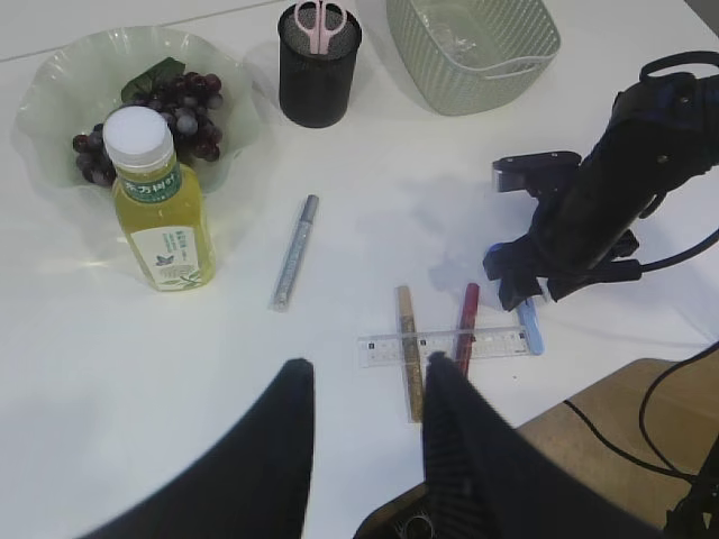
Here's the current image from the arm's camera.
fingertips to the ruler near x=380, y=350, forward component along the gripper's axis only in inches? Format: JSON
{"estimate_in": 13.8}
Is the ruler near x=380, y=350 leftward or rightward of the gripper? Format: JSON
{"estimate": "right"}
